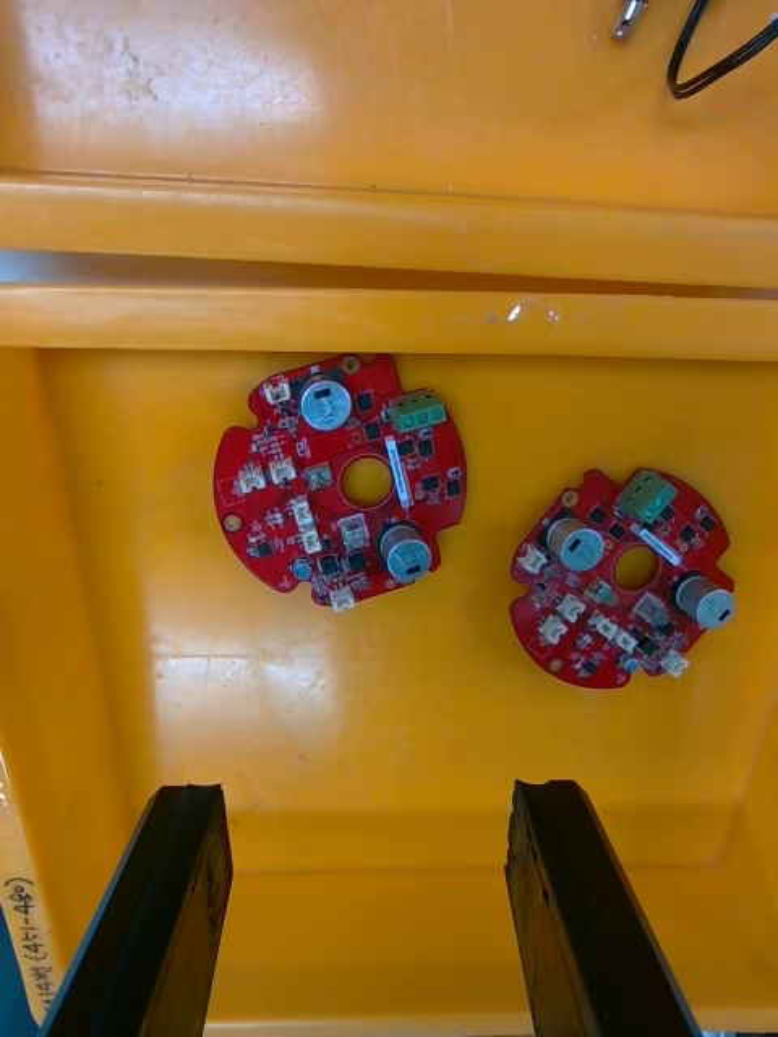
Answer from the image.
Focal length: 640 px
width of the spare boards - 9 cm
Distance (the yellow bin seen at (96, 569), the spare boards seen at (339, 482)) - 10 cm
